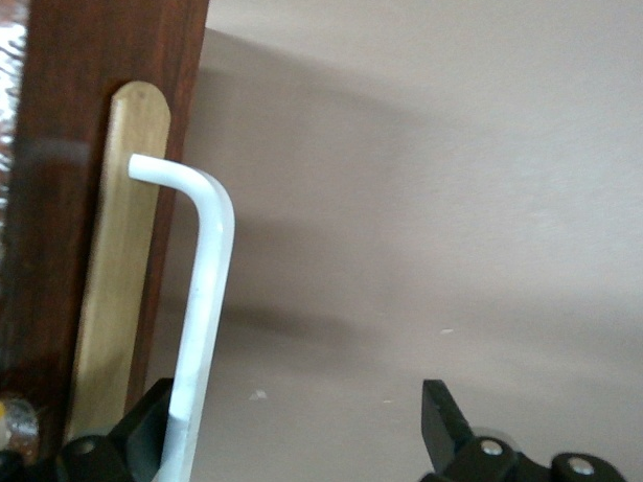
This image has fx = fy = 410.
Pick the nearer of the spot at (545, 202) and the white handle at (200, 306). white handle at (200, 306)
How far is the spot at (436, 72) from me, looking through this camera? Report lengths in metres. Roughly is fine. 0.25
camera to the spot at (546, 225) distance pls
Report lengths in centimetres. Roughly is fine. 25
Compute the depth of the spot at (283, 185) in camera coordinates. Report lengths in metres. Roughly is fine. 0.27
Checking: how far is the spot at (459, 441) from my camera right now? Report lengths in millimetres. 111
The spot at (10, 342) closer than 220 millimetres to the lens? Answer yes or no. yes
